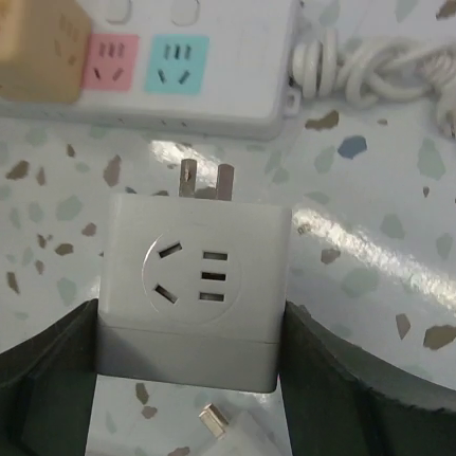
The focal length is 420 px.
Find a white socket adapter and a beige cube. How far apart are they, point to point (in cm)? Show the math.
White socket adapter: pixel (192, 293), depth ≈ 12.9 cm
Beige cube: pixel (18, 48), depth ≈ 19.5 cm
Gap across the image ≈ 13.8 cm
Depth gap = 19.5 − 12.9 = 6.6 cm
Distance = √(gap across the image² + depth gap²) = √(13.8² + 6.6²) = 15.3 cm
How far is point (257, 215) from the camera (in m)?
0.129
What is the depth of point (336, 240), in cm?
23.7
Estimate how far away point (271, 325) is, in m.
0.127
